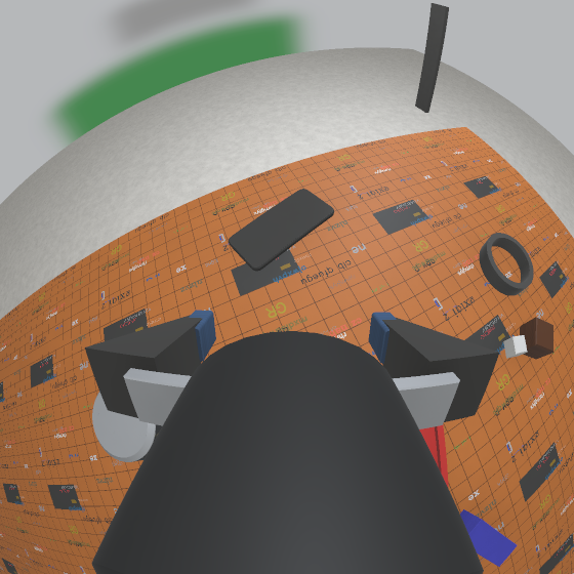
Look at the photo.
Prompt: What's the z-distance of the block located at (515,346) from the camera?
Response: 9.0 inches

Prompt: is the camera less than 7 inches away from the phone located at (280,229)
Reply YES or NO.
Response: NO

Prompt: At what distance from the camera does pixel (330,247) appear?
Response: 13.4 inches

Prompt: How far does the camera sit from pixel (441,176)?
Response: 15.3 inches

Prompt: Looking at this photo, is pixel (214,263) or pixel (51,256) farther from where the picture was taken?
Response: pixel (51,256)

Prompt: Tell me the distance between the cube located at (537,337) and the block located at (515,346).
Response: 1.4 inches

